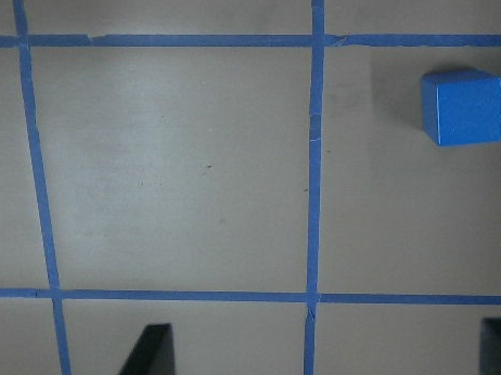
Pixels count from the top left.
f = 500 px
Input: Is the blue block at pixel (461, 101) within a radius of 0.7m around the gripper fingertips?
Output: yes
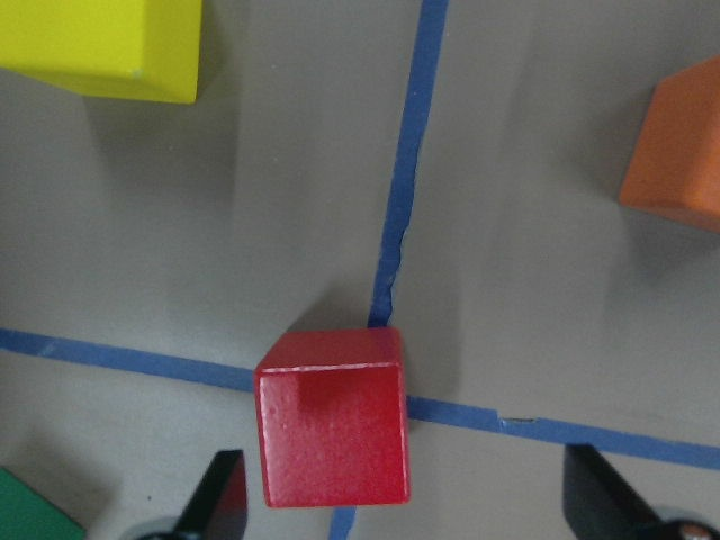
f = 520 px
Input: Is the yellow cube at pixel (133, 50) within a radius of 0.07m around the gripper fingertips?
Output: no
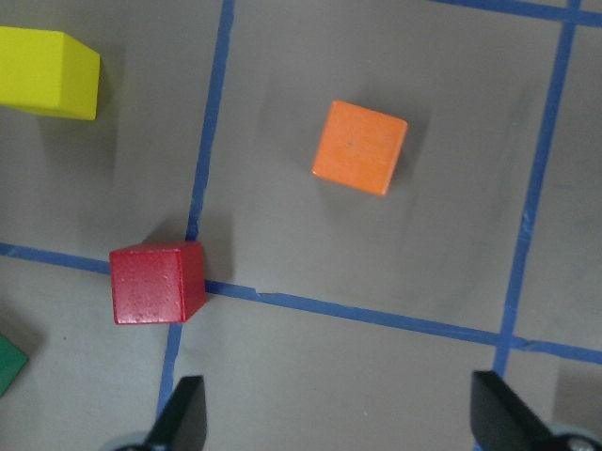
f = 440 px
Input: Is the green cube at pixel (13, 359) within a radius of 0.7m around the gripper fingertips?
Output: yes
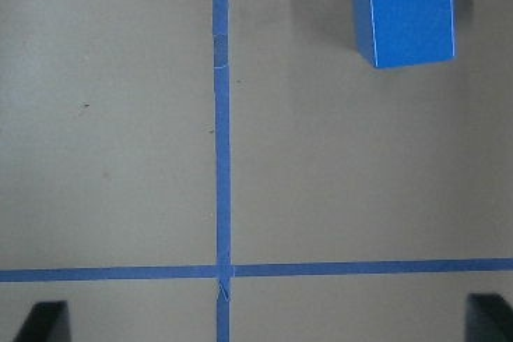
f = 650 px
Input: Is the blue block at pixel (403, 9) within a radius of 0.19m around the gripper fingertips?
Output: no
